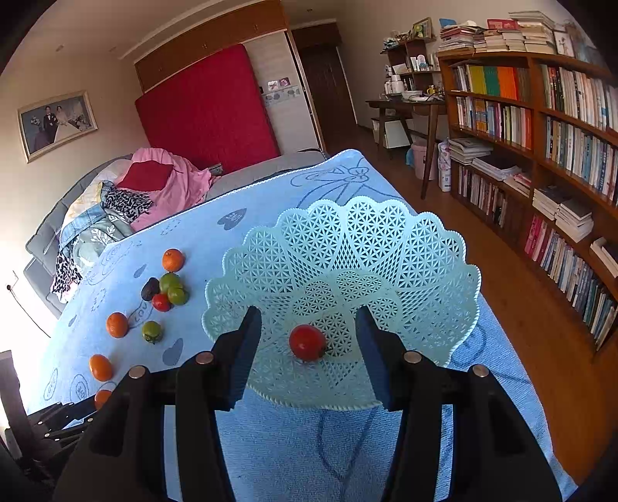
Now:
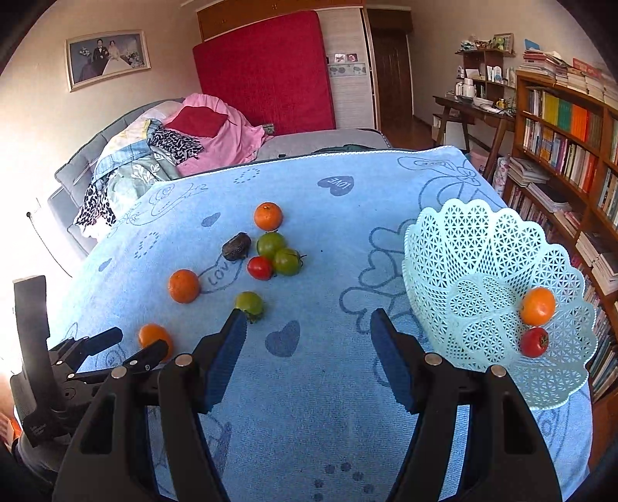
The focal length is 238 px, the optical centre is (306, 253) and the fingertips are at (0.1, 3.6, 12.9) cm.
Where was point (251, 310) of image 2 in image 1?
[151, 334]
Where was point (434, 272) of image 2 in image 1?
[274, 281]
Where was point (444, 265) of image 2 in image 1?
[289, 271]
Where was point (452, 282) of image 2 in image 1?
[300, 286]
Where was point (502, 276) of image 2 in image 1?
[365, 266]
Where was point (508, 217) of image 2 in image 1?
[361, 205]
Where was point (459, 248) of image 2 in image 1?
[307, 252]
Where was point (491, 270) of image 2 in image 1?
[352, 263]
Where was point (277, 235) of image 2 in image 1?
[172, 275]
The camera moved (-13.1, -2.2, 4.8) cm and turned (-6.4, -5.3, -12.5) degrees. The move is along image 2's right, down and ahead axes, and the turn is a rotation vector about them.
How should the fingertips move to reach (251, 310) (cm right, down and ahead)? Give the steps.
Match in image 1: (151, 334)
Lens distortion: too large to triangulate
Depth by eye ≈ 21.1 cm
Right of the camera ≈ -5.0 cm
Down from the camera ≈ 5.3 cm
From the fingertips = (right, down, depth) − fingertips = (-5.0, 5.3, 21.1) − (0.1, 3.6, 12.9) = (-5.1, 1.7, 8.2) cm
Between the fingers? no
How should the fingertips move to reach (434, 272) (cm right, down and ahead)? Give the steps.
Match in image 1: (274, 281)
Lens distortion: too large to triangulate
Depth by eye ≈ 19.7 cm
Right of the camera ≈ 11.9 cm
Down from the camera ≈ 1.8 cm
From the fingertips = (right, down, depth) − fingertips = (11.9, 1.8, 19.7) − (0.1, 3.6, 12.9) = (11.8, -1.8, 6.8) cm
Between the fingers? no
